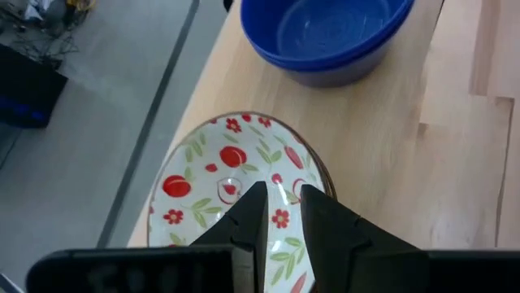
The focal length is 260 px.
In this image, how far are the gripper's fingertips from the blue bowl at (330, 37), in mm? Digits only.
163
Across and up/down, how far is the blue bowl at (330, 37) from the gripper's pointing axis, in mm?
right 46; up 69
